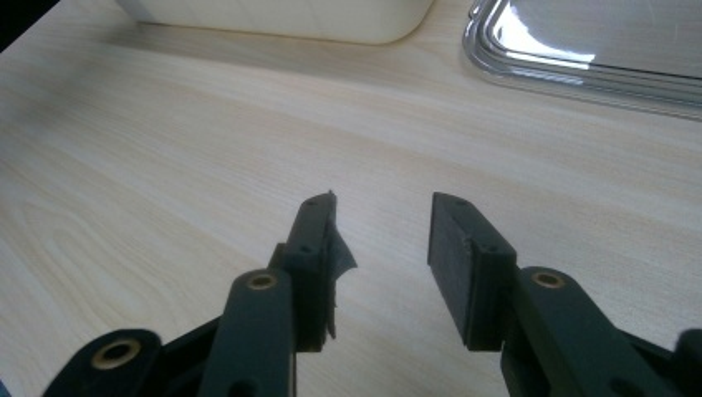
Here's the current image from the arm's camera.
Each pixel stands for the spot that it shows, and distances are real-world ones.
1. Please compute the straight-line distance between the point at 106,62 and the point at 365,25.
23.7 centimeters.
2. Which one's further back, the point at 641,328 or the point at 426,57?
The point at 426,57.
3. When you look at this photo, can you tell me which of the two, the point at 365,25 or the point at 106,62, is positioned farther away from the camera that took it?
The point at 106,62.
